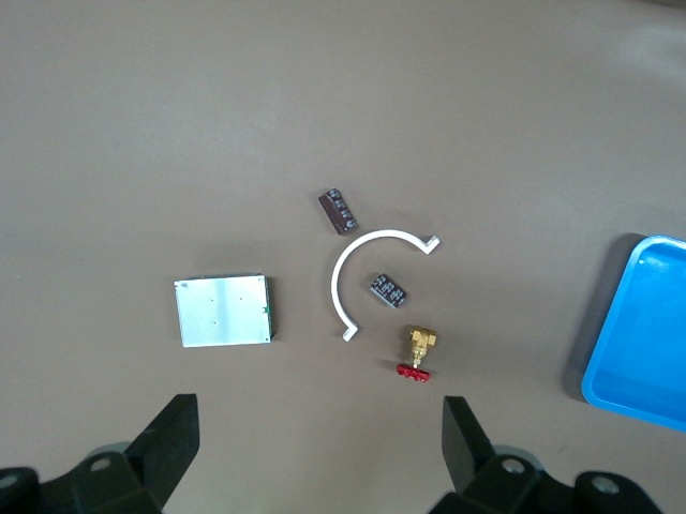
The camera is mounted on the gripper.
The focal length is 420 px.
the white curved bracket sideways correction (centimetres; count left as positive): -12.4
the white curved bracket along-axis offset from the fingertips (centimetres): 43.0
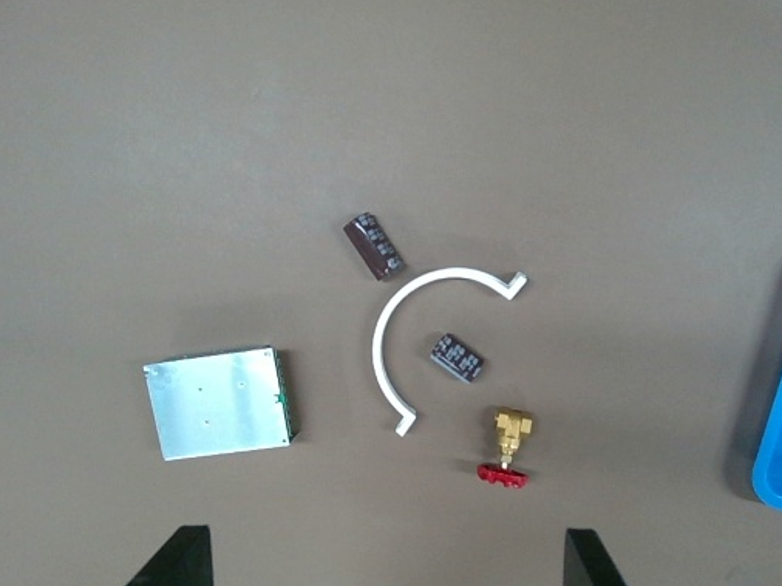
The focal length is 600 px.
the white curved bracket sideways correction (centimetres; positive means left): -8.8
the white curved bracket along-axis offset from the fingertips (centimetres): 41.7
